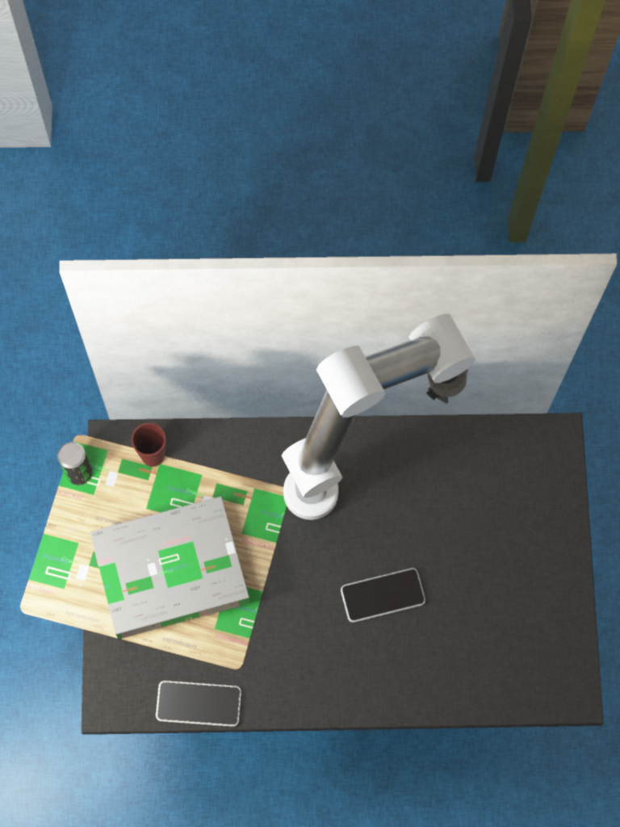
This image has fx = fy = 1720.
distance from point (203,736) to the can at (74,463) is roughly 0.93 m
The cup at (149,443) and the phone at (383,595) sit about 0.55 m from each other.
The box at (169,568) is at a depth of 3.31 m.
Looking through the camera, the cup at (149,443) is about 3.43 m away.
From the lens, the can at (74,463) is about 3.29 m away.
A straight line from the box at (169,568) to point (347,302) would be 0.62 m long.
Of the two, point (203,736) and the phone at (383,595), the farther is point (203,736).
